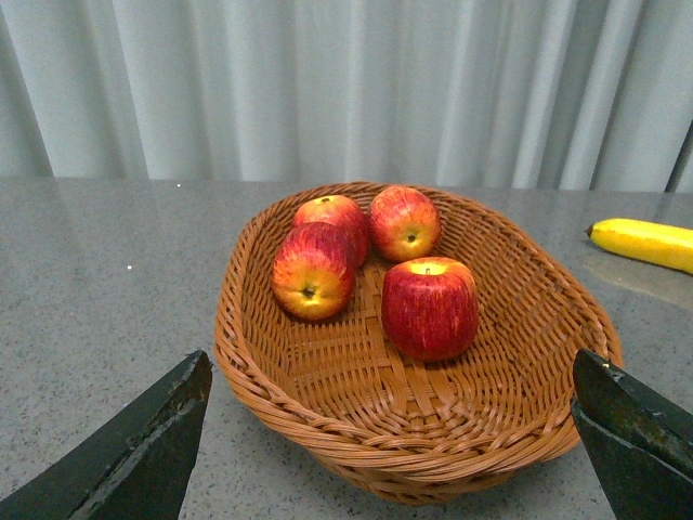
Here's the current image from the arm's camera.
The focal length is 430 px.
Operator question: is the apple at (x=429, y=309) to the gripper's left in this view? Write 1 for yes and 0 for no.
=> 0
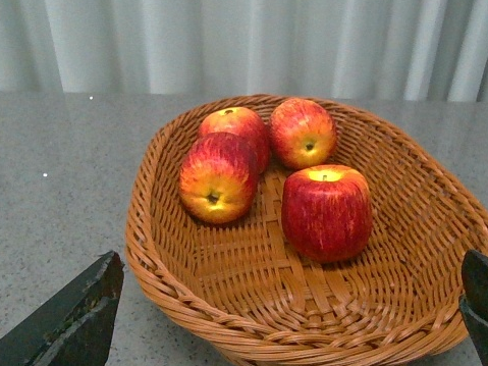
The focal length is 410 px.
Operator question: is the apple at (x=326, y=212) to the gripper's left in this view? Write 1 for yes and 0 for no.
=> 0
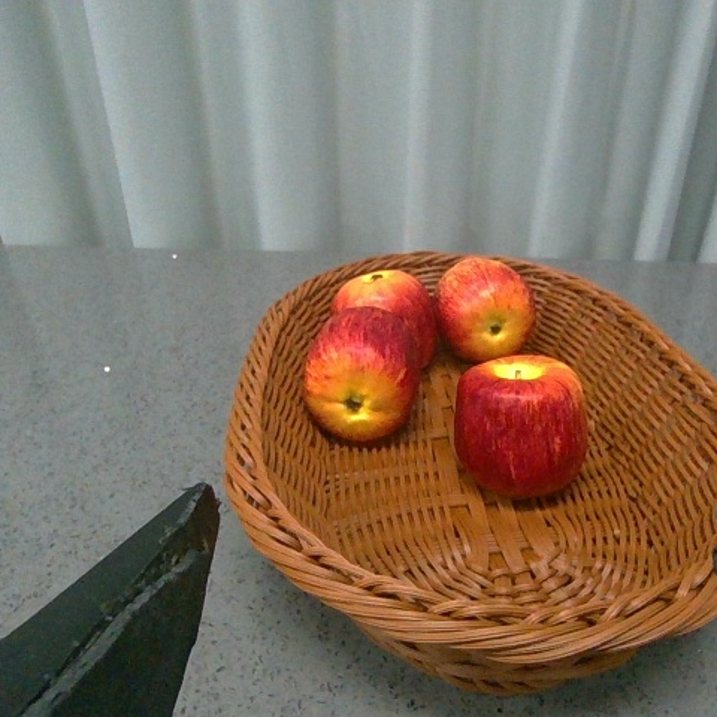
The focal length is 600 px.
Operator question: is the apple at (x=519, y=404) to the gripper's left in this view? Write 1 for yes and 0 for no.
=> 0
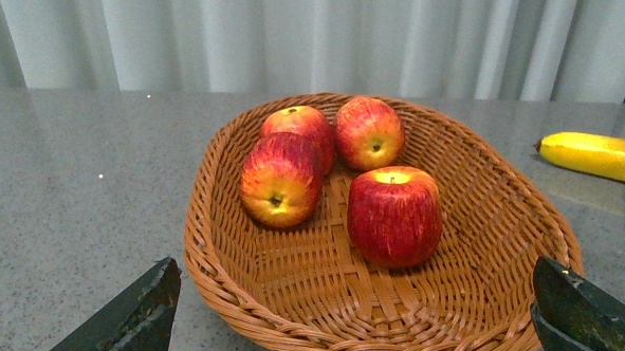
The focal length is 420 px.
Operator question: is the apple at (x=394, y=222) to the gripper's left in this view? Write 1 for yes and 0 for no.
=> 0
